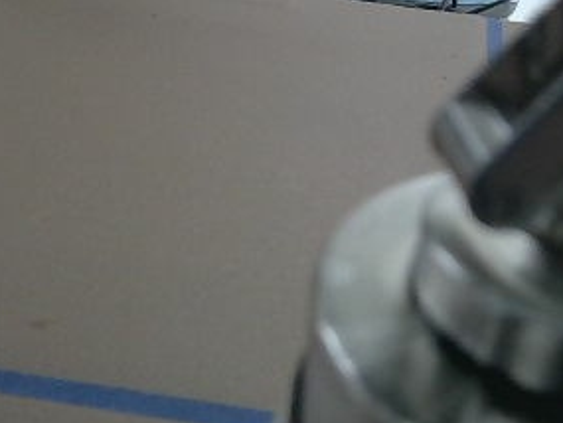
The range from the camera to the spot at (x=275, y=402) is 30.1 cm.
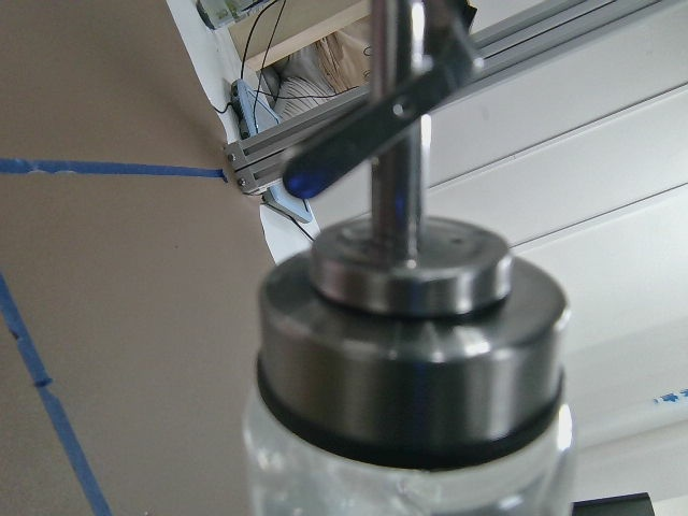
The range from the camera to the spot at (x=307, y=427) is 17.3 cm.
